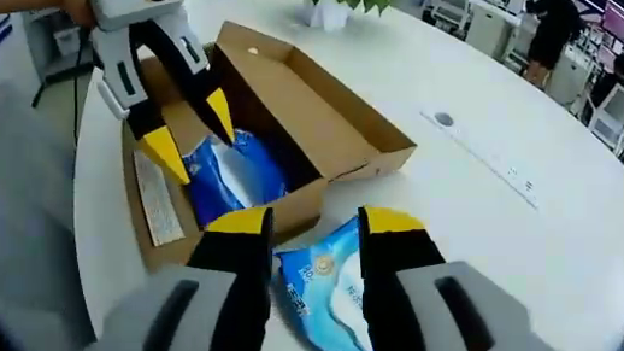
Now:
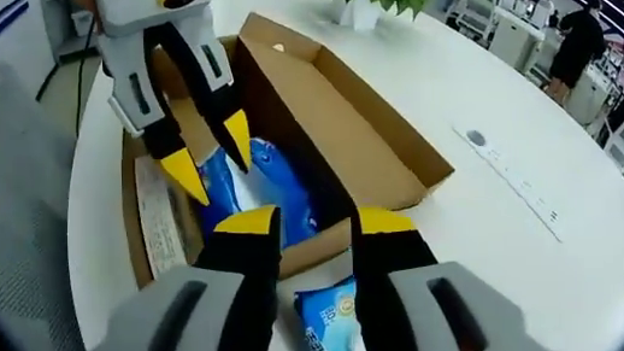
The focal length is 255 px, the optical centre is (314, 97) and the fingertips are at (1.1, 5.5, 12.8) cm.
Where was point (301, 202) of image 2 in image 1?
[276, 177]
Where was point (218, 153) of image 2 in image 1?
[205, 142]
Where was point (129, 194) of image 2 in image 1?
[130, 179]
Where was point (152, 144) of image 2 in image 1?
[137, 125]
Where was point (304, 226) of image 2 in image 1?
[280, 196]
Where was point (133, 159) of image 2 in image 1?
[132, 153]
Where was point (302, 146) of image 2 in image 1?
[275, 131]
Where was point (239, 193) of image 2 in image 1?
[224, 175]
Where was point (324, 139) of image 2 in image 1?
[296, 127]
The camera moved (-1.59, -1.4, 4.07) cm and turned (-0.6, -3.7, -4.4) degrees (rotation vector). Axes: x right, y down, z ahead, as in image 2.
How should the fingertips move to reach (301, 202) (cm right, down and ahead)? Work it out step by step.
Same point in image 1: (276, 177)
Lens distortion: too large to triangulate
Depth ≈ 19.4 cm
Right of the camera ≈ -1.1 cm
Down from the camera ≈ 8.6 cm
From the fingertips = (right, down, depth) − fingertips = (-1.1, 8.6, 19.4) − (1.1, 5.5, 12.8) = (-2.2, 3.1, 6.6) cm
Is that point where the fingertips would close? no
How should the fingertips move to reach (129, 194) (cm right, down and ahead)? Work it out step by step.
Same point in image 1: (130, 179)
Lens distortion: too large to triangulate
Depth ≈ 14.2 cm
Right of the camera ≈ -13.8 cm
Down from the camera ≈ 7.3 cm
From the fingertips = (right, down, depth) − fingertips = (-13.8, 7.3, 14.2) − (1.1, 5.5, 12.8) = (-14.9, 1.8, 1.4) cm
Is that point where the fingertips would close? no
